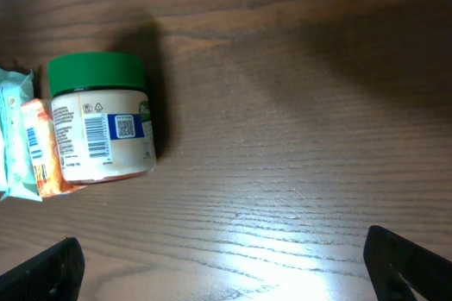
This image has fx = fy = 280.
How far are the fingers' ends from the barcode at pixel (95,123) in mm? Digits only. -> 125
